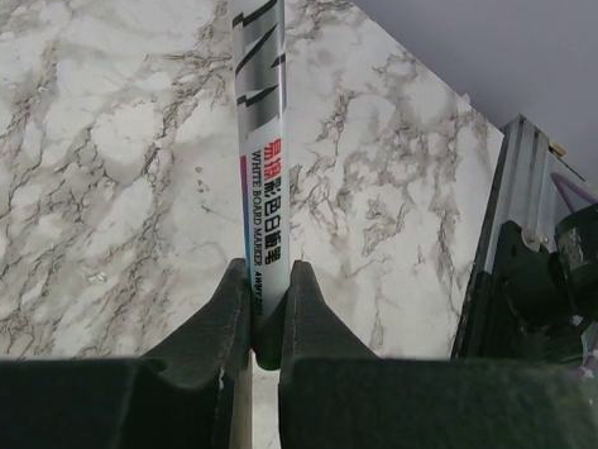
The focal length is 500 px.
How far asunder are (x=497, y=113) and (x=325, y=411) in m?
0.760

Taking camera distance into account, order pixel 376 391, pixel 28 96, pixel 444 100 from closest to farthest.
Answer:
pixel 376 391
pixel 28 96
pixel 444 100

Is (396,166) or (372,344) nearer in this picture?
(372,344)

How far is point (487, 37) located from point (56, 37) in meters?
0.524

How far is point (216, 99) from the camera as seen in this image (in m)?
0.443

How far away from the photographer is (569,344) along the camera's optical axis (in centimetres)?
52.7

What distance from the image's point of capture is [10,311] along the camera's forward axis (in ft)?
0.950

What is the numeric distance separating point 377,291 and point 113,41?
31.3 centimetres

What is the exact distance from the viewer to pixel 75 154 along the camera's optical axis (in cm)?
35.2

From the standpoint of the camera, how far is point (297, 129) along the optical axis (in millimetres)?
479

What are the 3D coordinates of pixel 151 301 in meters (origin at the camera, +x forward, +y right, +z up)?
(0.333, -0.099, -0.051)

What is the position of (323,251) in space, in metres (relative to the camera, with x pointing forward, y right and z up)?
(0.428, 0.021, -0.023)

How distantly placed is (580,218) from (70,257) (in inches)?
16.01

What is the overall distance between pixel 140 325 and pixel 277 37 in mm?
273

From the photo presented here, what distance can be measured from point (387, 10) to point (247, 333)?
663 millimetres

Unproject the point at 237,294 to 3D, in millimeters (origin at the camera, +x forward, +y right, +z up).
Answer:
(114, -14, -16)

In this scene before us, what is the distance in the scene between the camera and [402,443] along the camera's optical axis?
0.035 metres

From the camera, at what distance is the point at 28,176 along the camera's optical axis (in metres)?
0.329

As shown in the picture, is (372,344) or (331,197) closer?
(372,344)

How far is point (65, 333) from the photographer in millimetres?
299

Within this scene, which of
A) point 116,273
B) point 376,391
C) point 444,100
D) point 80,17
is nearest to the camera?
point 376,391

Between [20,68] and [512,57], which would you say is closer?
[20,68]

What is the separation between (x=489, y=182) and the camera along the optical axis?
0.605 m
